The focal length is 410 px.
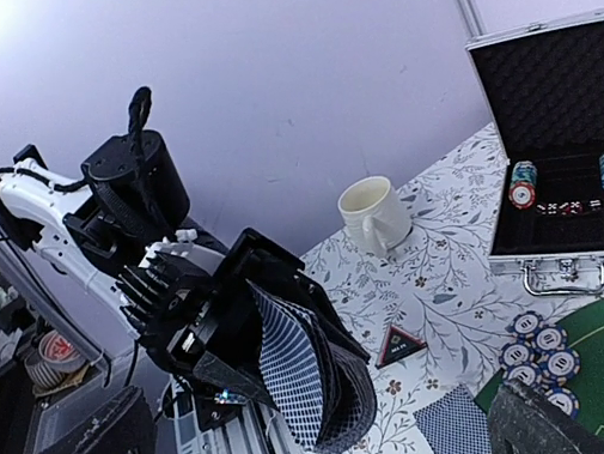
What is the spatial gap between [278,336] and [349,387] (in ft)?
0.147

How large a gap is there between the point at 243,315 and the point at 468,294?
348mm

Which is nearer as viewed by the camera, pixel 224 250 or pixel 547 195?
pixel 224 250

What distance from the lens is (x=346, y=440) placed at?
16.4cm

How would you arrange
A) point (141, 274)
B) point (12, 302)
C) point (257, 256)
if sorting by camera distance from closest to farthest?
point (141, 274) < point (257, 256) < point (12, 302)

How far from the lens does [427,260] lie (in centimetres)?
56.9

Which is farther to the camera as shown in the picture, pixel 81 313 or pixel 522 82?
pixel 81 313

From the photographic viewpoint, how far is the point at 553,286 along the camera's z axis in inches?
16.45

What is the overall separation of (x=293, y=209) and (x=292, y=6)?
1.224ft

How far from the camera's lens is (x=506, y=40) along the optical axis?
1.442ft

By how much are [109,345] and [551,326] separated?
784 millimetres

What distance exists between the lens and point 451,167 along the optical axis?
71.6 centimetres

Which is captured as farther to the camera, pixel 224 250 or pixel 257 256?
pixel 224 250

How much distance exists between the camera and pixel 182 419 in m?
0.554

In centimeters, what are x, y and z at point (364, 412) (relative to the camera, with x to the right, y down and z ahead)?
(2.7, 8.2, 16.6)

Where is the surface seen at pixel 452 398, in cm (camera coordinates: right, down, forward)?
(15.6, 18.2, 38.4)

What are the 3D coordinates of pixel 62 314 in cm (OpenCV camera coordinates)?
(-47.3, 17.8, 70.2)

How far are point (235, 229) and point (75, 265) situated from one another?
0.335 meters

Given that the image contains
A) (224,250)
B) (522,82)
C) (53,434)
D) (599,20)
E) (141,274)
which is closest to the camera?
(141,274)

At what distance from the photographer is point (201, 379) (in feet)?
0.742

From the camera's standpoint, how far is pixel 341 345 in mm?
217

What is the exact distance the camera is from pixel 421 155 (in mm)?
821

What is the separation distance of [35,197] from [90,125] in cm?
28.0
